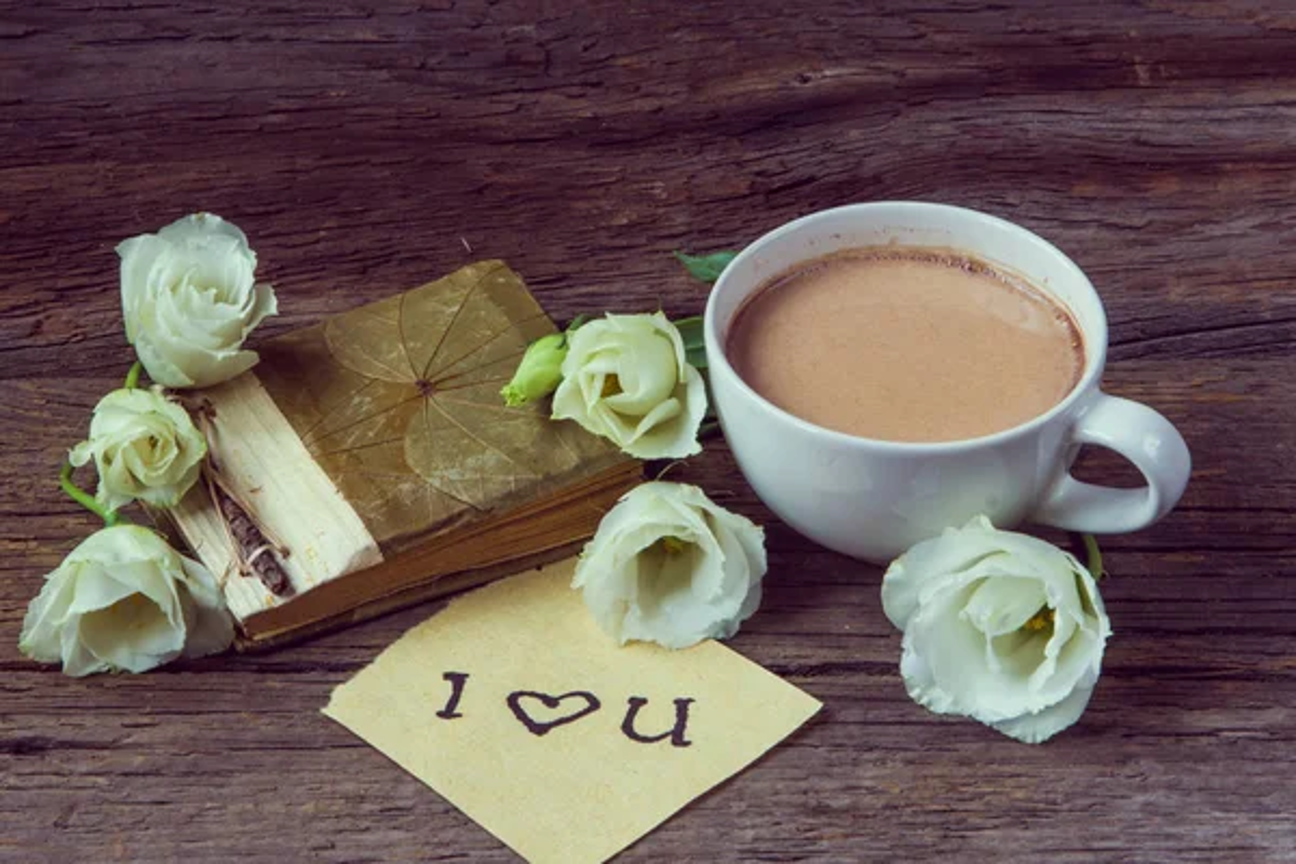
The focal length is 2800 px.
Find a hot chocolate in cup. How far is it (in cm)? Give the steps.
Pixel: (921, 469)
Endpoints: (709, 340), (1189, 469)
Size in the image = √((1189 - 709)² + (469 - 340)²) = 497 px
Physical size ≈ 13.3 cm
Distance from the camera = focal length × physical size / size in the image = 2800 × 13.3 / 497 = 74.9 cm
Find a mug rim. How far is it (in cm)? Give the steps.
Pixel: (884, 443)
Endpoints: (707, 309), (1104, 348)
Size in the image = √((1104 - 707)² + (348 - 309)²) = 399 px
Physical size ≈ 10.9 cm
Distance from the camera = focal length × physical size / size in the image = 2800 × 10.9 / 399 = 76.5 cm
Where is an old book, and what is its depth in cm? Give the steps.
Pixel: (389, 461)
Endpoints: (191, 547), (545, 405)
Size in the image = √((545 - 191)² + (547 - 405)²) = 381 px
Physical size ≈ 10.7 cm
Distance from the camera = focal length × physical size / size in the image = 2800 × 10.7 / 381 = 78.6 cm
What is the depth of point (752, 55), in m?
1.033
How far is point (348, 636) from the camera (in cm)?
77.9
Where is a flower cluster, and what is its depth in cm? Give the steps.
Pixel: (154, 461)
Endpoints: (106, 668), (210, 214)
Size in the image = √((210 - 106)² + (668 - 214)²) = 466 px
Physical size ≈ 12.8 cm
Distance from the camera = focal length × physical size / size in the image = 2800 × 12.8 / 466 = 76.9 cm
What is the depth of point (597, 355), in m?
0.774
